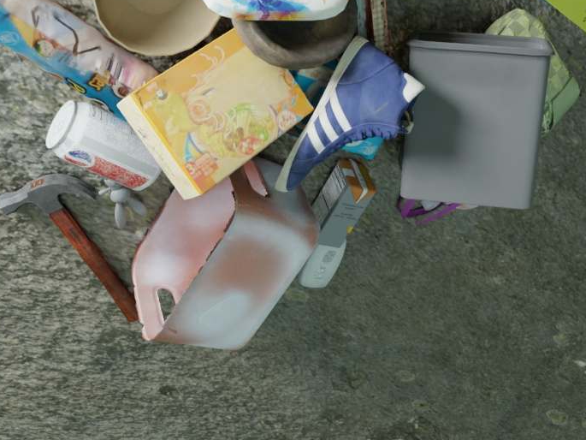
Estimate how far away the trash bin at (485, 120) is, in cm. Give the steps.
Opposite edges: (475, 33), (475, 206)
True span parallel to the image plane: about 23.7 cm
Span in the image = 206 - 33 = 173 px
Focal length: about 780 px
Distance from the camera = focal length * true span / span in the image = 780 * 23.7 / 173 = 106.9 cm
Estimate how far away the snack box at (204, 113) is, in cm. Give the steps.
Opposite edges: (158, 164), (288, 70)
True span parallel to the image plane: about 20.0 cm
Span in the image = sqrt((288 - 158)^2 + (164 - 70)^2) = 160 px
Distance from the camera = focal length * true span / span in the image = 780 * 20.0 / 160 = 97.5 cm
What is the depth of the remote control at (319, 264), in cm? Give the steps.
Opposite edges: (345, 239), (315, 288)
True span parallel to the image plane: about 9.4 cm
Span in the image = sqrt((345 - 315)^2 + (288 - 239)^2) = 57 px
Distance from the camera = focal length * true span / span in the image = 780 * 9.4 / 57 = 128.6 cm
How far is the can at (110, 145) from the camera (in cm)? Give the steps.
Opposite edges: (53, 119), (160, 172)
True span parallel to the image plane: about 15.5 cm
Span in the image = sqrt((160 - 53)^2 + (172 - 119)^2) = 119 px
Distance from the camera = focal length * true span / span in the image = 780 * 15.5 / 119 = 101.6 cm
